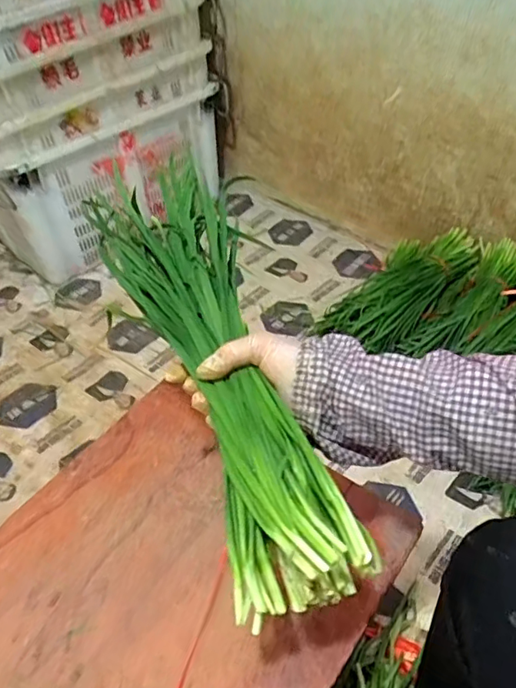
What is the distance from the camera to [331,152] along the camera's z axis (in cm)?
141.9

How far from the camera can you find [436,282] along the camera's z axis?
1192 millimetres

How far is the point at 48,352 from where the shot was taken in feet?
4.32

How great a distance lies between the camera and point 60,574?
0.57 meters

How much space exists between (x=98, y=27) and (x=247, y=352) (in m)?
1.01

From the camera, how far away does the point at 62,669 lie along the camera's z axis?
50.2cm

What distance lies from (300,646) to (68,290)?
1143 millimetres

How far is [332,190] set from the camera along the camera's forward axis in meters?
1.50

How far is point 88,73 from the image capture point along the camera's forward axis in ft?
3.91

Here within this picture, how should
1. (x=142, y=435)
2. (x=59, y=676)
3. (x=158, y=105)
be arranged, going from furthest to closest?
(x=158, y=105)
(x=142, y=435)
(x=59, y=676)

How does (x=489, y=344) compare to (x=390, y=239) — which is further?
(x=390, y=239)

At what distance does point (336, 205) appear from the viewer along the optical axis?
1552mm

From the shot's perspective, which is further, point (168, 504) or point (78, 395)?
point (78, 395)

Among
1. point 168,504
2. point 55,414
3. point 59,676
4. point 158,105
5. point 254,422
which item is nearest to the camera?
point 254,422

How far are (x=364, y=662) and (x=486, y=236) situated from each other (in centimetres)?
90.7

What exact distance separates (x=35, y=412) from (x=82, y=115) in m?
0.65

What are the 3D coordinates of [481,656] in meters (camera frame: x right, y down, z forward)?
(0.183, 0.256, 0.433)

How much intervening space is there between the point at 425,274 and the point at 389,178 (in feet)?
0.91

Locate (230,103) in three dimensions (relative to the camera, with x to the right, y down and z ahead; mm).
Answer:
(-75, -658, 1525)

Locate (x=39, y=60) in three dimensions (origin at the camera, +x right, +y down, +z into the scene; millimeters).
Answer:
(-436, -567, 1130)

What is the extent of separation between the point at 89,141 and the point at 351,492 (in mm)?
1037

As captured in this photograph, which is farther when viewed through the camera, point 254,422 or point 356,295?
point 356,295

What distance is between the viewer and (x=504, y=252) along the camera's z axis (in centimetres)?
120.8
